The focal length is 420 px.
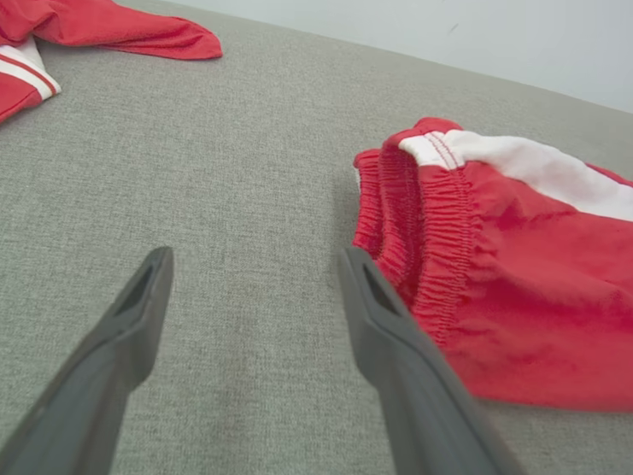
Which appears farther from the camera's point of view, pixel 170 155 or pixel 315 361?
pixel 170 155

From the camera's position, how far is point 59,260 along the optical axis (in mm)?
161

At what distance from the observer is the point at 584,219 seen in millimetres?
260

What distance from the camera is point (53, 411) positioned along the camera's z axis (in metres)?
0.060

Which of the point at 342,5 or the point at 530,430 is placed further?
the point at 342,5

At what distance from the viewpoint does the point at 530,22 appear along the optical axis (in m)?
0.614

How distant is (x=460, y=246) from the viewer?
165 mm

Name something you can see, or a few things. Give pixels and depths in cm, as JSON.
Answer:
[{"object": "shorts", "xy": [560, 305], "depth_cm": 19.8}]

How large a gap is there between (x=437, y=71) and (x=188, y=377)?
37.5 centimetres

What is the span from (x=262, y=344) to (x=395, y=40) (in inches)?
21.94

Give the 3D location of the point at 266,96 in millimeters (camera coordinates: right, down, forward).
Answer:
(-33, -94, 275)

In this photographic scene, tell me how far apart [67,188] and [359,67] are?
265mm

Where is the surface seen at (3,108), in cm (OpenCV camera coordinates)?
(-15.7, -6.5, 18.5)

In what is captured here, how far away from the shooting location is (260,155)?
0.768 feet

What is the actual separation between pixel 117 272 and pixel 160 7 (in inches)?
11.86

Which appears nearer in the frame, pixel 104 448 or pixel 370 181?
pixel 104 448

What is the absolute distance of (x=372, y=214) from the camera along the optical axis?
0.623ft

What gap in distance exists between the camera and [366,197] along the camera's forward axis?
7.80 inches
